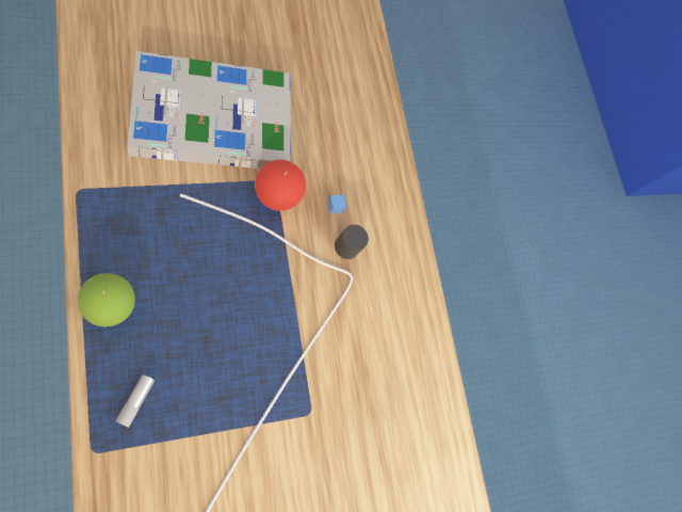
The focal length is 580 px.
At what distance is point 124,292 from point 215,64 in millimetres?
395

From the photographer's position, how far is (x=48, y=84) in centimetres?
164.3

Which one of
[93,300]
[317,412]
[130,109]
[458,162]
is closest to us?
[93,300]

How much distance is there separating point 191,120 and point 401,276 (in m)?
0.400

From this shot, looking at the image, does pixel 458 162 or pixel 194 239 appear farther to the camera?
pixel 458 162

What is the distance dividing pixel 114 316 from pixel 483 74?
5.739ft

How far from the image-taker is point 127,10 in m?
0.934

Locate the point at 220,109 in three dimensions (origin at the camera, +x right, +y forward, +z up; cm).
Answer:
(-18.5, 89.2, 22.4)

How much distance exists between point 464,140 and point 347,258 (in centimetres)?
122.9

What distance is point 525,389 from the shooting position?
176.2 cm

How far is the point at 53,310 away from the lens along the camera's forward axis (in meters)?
1.464

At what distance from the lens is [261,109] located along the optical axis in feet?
2.993

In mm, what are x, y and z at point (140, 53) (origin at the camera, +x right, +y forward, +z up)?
(-304, 884, 305)

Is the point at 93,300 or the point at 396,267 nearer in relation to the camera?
the point at 93,300

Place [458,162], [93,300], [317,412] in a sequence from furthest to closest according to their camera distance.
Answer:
1. [458,162]
2. [317,412]
3. [93,300]

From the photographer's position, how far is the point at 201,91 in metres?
0.893

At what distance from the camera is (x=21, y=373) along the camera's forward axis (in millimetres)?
1401

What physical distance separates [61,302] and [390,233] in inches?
37.90

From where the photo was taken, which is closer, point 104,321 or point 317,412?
point 104,321

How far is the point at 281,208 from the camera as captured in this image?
86.2 cm

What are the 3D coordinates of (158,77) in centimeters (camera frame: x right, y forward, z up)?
(-27.5, 88.0, 26.9)

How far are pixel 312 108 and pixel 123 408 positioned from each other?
547 millimetres

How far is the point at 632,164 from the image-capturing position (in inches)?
81.70
